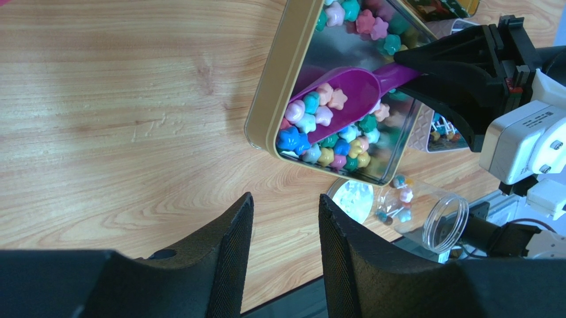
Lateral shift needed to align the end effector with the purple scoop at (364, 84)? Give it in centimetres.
right by 7.8

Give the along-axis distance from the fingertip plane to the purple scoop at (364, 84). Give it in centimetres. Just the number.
16.6

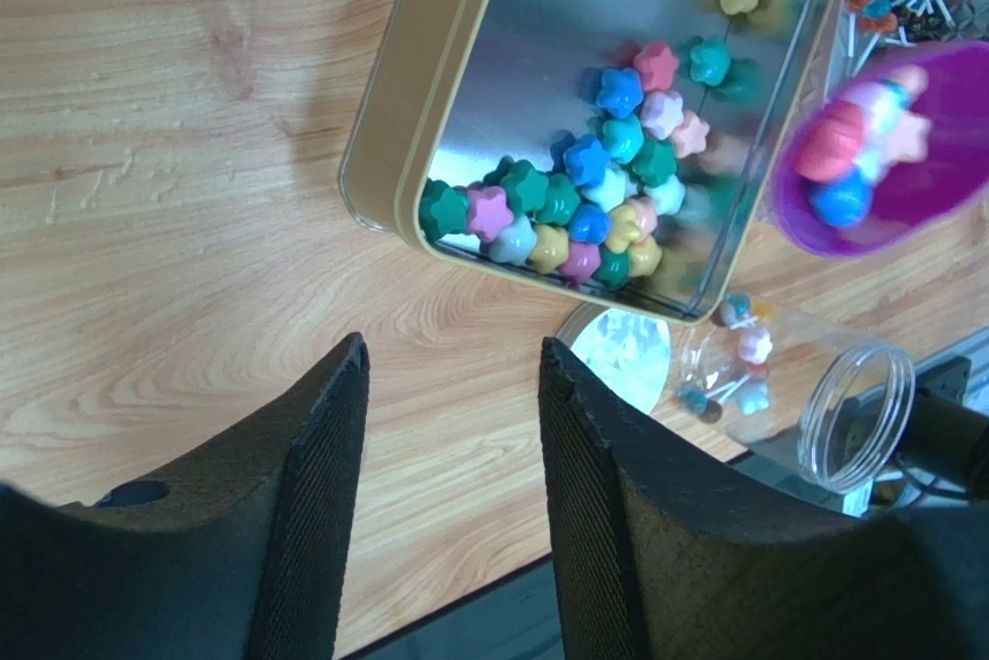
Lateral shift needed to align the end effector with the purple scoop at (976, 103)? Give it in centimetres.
right by 17.7

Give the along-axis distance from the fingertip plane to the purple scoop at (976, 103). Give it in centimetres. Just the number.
12.0

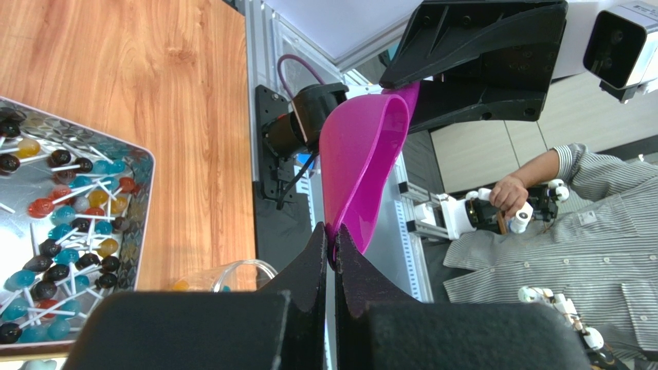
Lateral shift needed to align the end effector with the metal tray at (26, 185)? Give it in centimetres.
left by 25.6

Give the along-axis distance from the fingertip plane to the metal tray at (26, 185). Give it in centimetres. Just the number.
9.4

